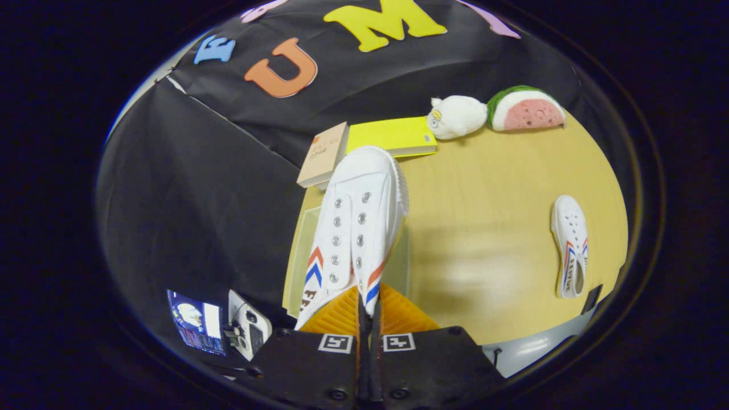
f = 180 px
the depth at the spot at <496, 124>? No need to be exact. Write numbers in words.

Thirty-seven centimetres.

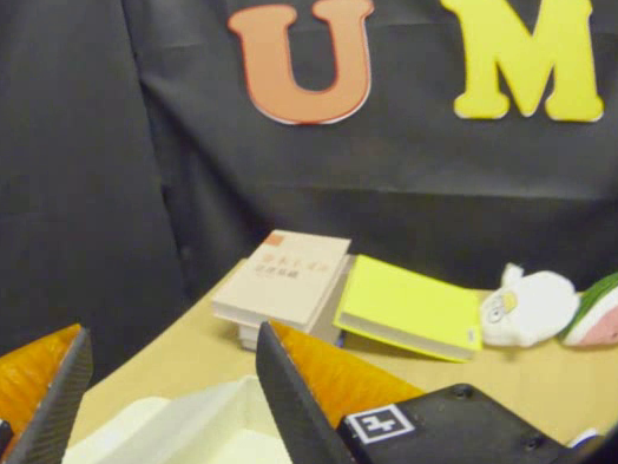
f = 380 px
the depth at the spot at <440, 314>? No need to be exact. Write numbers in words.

Fifty-nine centimetres.

